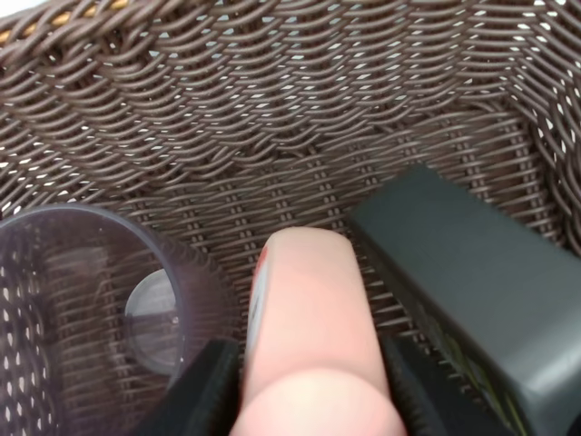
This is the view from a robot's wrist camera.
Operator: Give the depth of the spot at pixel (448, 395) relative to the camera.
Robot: 9.3 centimeters
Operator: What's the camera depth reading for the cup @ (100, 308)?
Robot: 23.7 centimeters
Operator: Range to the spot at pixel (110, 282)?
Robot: 23.8 centimeters
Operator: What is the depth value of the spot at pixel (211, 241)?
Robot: 24.4 centimeters
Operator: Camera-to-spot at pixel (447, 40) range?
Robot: 21.2 centimeters
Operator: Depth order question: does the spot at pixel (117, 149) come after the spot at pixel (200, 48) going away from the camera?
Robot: Yes
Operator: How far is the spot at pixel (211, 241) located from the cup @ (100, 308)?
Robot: 5.5 centimeters
